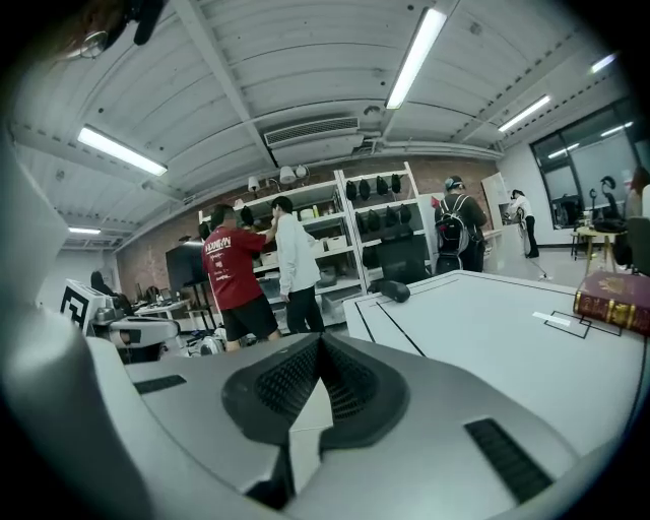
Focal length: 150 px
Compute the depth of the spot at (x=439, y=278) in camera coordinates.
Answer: Somewhere near 2.0 ft.
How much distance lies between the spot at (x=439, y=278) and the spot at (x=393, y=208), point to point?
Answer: 4.8 ft
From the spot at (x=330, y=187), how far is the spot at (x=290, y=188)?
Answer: 1.7 ft
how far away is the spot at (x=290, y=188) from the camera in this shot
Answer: Roughly 6.2 ft.
